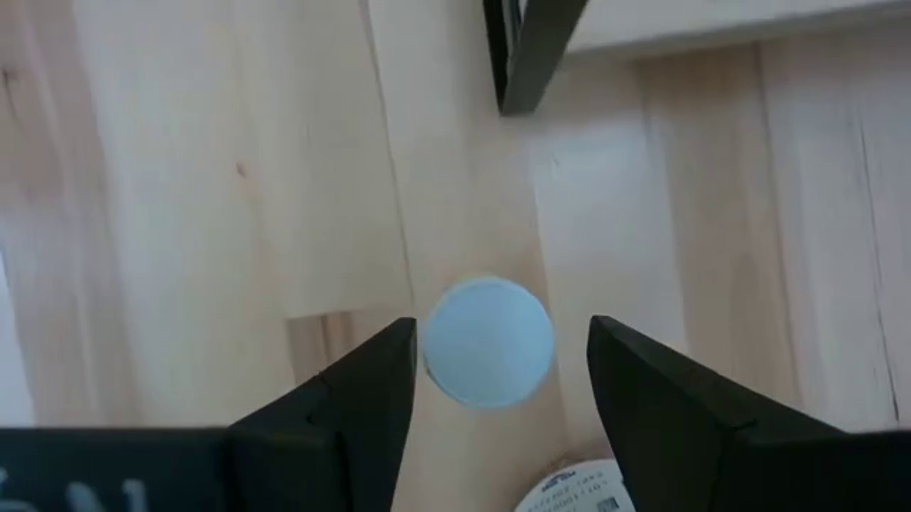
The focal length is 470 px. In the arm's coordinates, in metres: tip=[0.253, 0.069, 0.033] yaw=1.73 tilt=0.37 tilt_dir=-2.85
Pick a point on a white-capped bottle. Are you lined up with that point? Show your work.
White-capped bottle: pixel (487, 342)
Going straight down, the gripper lands at: (507, 336)
Gap right in the image ≈ -0.005 m
Gap up in the image ≈ 0.002 m
Image right, in the arm's axes = (cos(yaw), sin(yaw)) = (cos(1.73), sin(1.73)) = (-0.159, 0.987)
Image up, in the arm's axes = (-sin(yaw), cos(yaw)) = (-0.987, -0.159)
Move = gap right × image right + gap up × image up = -0.005 × (-0.159, 0.987) + 0.002 × (-0.987, -0.159) = (-0.001, -0.005) m
Target = tip + move = (0.253, 0.069) + (-0.001, -0.005) = (0.252, 0.064) m
Length of the move = √((-0.001)² + (-0.005)²) = 0.005 m
Lined up (within 0.02 m)? 0.005 < 0.02, so yes
